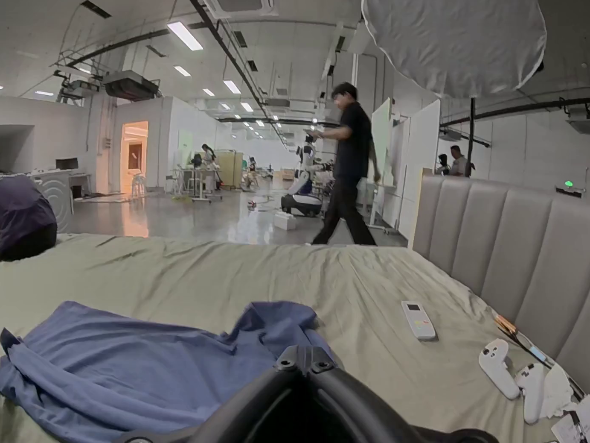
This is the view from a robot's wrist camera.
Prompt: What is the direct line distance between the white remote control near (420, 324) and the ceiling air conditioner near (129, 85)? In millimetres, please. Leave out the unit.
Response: 7605

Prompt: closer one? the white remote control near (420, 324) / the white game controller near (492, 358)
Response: white game controller

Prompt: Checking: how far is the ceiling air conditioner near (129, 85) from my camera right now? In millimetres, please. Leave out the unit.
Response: 4291

